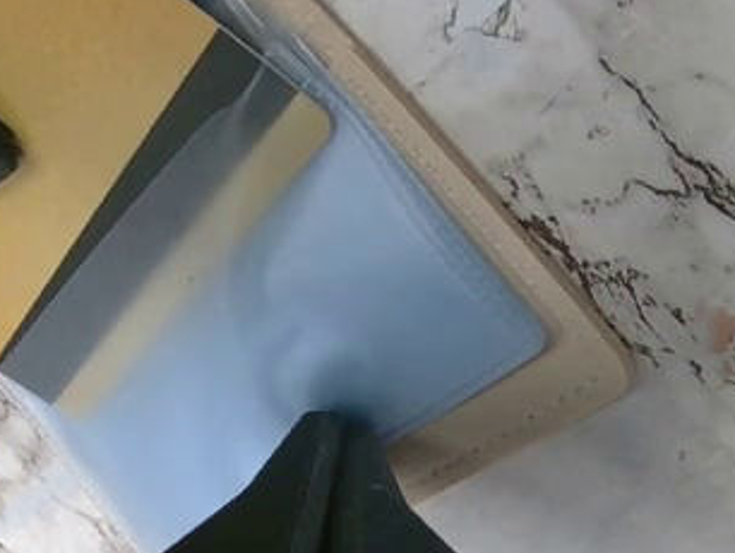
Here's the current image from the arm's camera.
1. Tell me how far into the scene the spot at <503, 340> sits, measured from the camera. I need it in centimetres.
About 13.3 cm
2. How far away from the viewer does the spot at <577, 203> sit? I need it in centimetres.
About 12.0 cm
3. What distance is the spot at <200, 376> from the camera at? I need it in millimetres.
About 158 mm
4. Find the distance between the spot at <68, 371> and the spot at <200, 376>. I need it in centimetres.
About 2.9 cm
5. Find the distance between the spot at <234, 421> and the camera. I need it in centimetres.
About 16.0 cm
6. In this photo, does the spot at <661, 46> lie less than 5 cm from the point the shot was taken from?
No
